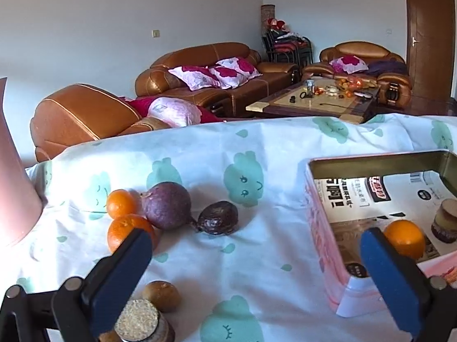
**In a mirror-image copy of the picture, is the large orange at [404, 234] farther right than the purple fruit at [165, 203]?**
no

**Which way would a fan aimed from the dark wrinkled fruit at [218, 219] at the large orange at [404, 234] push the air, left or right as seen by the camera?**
right

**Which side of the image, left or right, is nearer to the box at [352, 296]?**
right

